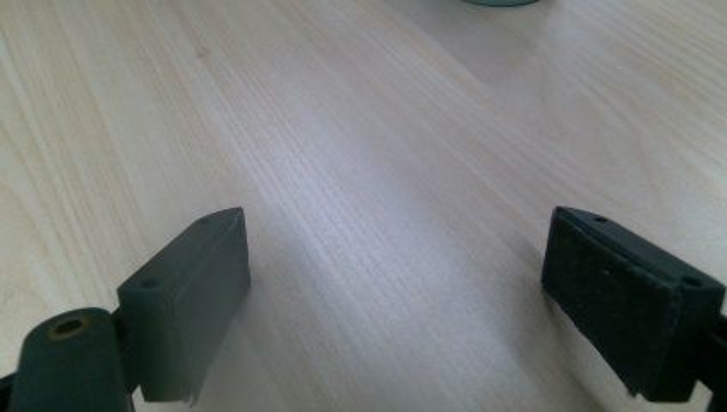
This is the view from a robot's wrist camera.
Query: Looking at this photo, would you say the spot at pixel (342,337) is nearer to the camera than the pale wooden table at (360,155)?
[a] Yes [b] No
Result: [a]
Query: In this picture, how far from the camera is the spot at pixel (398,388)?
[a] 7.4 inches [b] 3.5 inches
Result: [b]
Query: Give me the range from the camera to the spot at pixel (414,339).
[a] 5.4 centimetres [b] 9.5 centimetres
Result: [b]
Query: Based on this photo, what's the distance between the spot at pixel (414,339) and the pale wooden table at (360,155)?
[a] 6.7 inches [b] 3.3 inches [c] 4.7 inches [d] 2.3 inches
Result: [d]
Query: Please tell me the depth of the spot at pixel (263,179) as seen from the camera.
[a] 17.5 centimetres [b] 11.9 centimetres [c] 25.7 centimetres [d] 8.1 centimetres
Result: [b]
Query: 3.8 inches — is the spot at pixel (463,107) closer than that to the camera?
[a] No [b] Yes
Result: [a]
